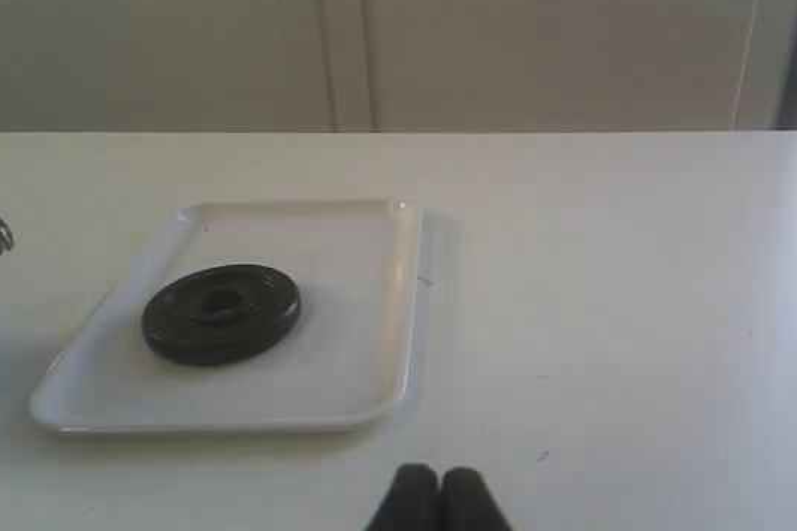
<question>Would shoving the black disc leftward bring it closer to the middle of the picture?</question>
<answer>No.</answer>
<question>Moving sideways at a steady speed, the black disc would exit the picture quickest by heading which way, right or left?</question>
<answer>Left.</answer>
